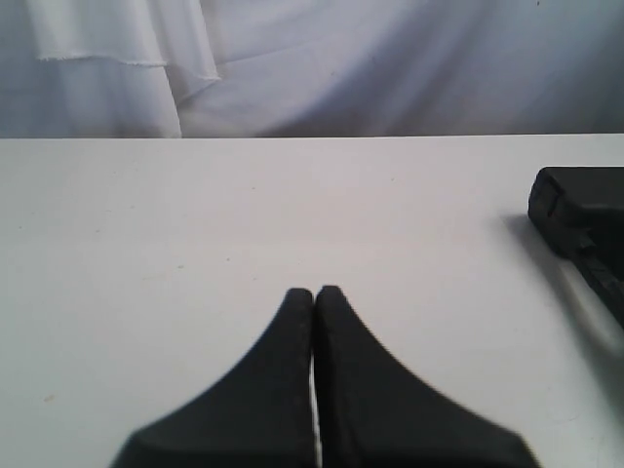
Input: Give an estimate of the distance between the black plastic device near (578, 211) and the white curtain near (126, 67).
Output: 70.3 cm
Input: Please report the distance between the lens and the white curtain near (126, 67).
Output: 80.1 cm
